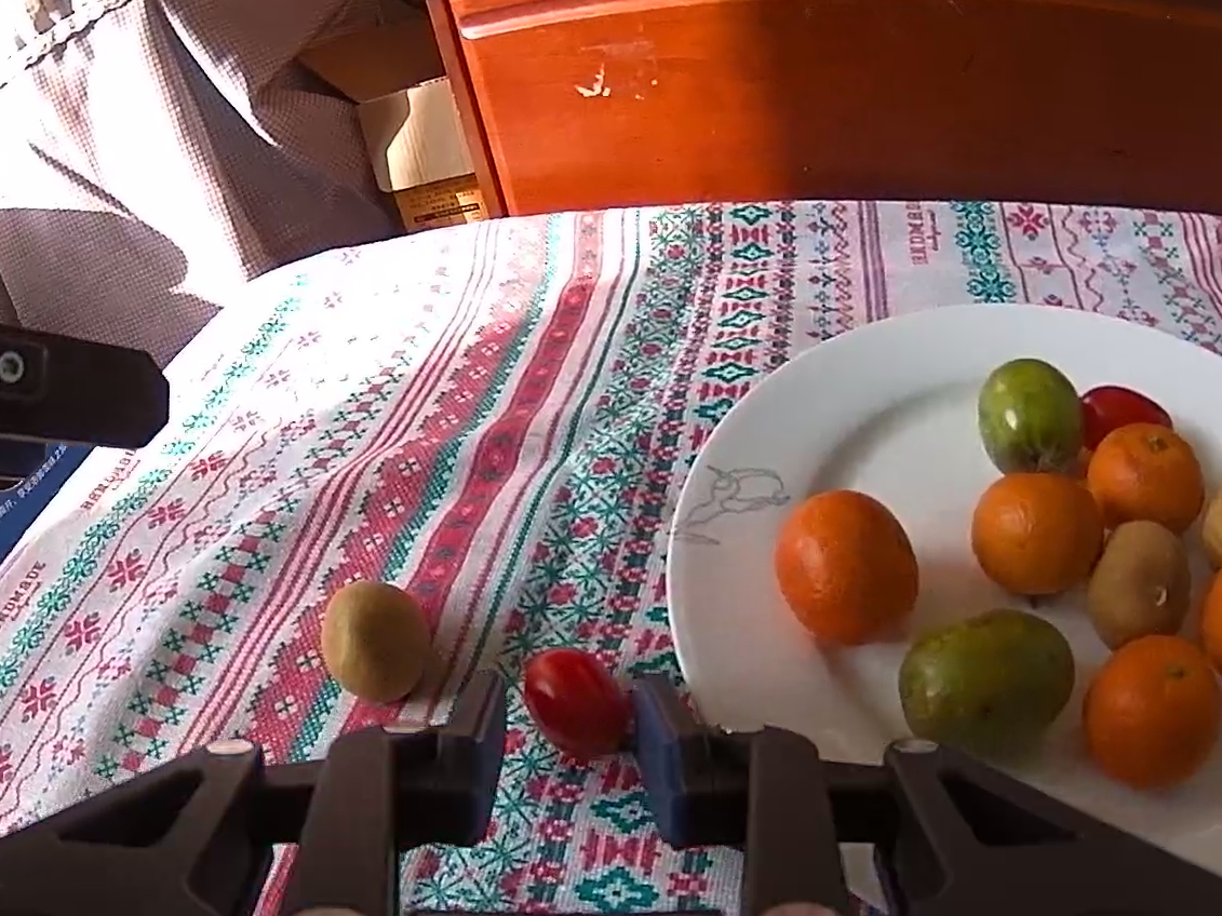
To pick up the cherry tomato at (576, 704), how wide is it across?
19 millimetres, roughly.
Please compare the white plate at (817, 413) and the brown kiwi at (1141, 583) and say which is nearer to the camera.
The closer one is the brown kiwi.
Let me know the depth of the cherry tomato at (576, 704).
It's roughly 166 millimetres from the lens.
